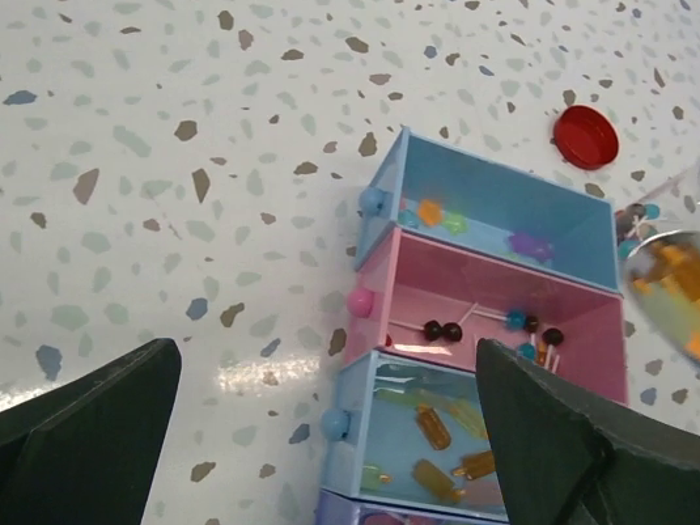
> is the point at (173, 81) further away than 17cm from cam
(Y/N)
Y
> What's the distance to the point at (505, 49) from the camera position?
Estimated at 49.9cm.
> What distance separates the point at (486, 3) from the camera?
It's about 51.4cm away.
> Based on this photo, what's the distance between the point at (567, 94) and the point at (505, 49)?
7.6cm or so.
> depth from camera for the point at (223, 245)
Approximately 35.1cm.
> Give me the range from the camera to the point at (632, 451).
It's roughly 6.9cm from the lens.
